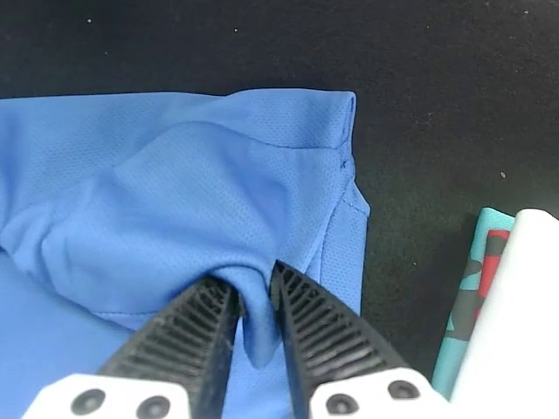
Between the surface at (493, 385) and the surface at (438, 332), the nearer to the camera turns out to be the surface at (493, 385).
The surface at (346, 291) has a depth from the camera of 161 millimeters.
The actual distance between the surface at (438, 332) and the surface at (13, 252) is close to 174 millimeters.
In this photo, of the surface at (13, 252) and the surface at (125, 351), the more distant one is the surface at (13, 252).
